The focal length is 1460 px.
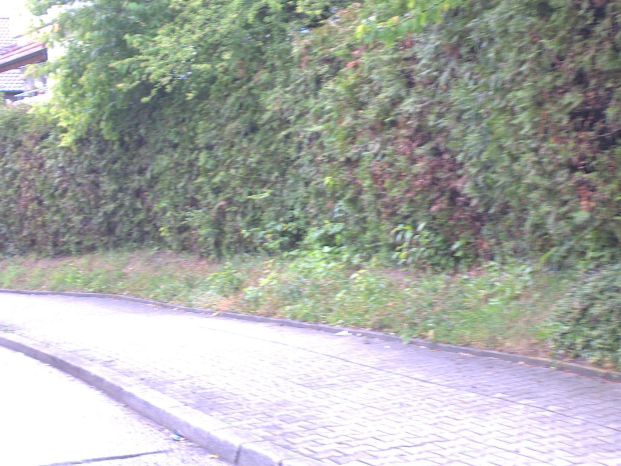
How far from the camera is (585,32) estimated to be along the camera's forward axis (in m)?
9.63

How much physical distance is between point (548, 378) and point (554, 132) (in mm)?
1693

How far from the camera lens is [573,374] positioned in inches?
378

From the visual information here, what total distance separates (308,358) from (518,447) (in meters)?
4.34

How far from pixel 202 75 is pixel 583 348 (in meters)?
10.8

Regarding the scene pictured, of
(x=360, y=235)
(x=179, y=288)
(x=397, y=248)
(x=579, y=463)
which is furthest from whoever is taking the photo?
(x=179, y=288)

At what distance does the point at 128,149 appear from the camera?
21220mm

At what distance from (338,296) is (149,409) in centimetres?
460

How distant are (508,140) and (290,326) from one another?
3872mm

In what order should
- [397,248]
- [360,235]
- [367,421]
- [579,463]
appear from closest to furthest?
[579,463] < [367,421] < [397,248] < [360,235]

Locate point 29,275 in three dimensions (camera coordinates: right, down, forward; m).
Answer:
(-4.78, 0.71, 24.86)

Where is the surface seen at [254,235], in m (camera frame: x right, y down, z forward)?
(-0.68, 0.03, 17.91)

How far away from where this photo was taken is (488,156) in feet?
38.3

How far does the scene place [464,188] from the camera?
12448 mm

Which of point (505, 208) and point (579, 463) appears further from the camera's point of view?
point (505, 208)

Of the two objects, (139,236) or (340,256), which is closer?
(340,256)

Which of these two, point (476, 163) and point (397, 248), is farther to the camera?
point (397, 248)

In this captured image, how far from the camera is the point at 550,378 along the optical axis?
31.8 feet

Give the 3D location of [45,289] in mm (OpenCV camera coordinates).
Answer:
(-4248, 892, 23447)

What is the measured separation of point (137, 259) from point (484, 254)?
10157mm

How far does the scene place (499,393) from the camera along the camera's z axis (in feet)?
30.4

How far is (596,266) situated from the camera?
1012 cm

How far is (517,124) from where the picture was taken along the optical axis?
10.9m
